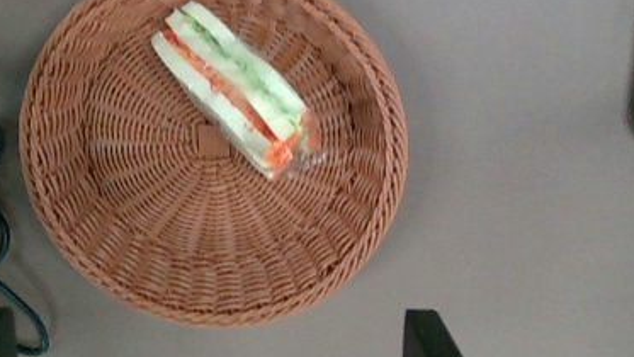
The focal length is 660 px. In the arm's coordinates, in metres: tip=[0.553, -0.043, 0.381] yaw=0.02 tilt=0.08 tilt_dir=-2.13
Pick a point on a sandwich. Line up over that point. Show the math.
Sandwich: pixel (235, 90)
Going straight down, the gripper lands at: (261, 87)
Gap right in the image ≈ -0.018 m
Gap up in the image ≈ -0.003 m
Image right, in the arm's axes = (cos(yaw), sin(yaw)) = (cos(0.02), sin(0.02)) = (1.000, 0.020)
Image up, in the arm's axes = (-sin(yaw), cos(yaw)) = (-0.020, 1.000)
Move = gap right × image right + gap up × image up = -0.018 × (1.000, 0.020) + (-0.003) × (-0.020, 1.000) = (-0.018, -0.003) m
New position = tip + move = (0.553, -0.043) + (-0.018, -0.003) = (0.535, -0.046) m
Length of the move = √((-0.018)² + (-0.003)²) = 0.018 m
Lined up to begin with (within 0.02 m)? 0.018 < 0.02, so yes
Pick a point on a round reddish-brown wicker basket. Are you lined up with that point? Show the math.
Round reddish-brown wicker basket: pixel (73, 199)
Going straight down, the gripper lands at: (261, 87)
Gap right in the image ≈ -0.157 m
Gap up in the image ≈ -0.105 m
Image right, in the arm's axes = (cos(yaw), sin(yaw)) = (cos(0.02), sin(0.02)) = (1.000, 0.020)
Image up, in the arm's axes = (-sin(yaw), cos(yaw)) = (-0.020, 1.000)
Move = gap right × image right + gap up × image up = -0.157 × (1.000, 0.020) + (-0.105) × (-0.020, 1.000) = (-0.155, -0.108) m
New position = tip + move = (0.553, -0.043) + (-0.155, -0.108) = (0.398, -0.151) m
Length of the move = √((-0.155)² + (-0.108)²) = 0.189 m
Lined up (within 0.02 m)? 0.189 ≥ 0.02, so no
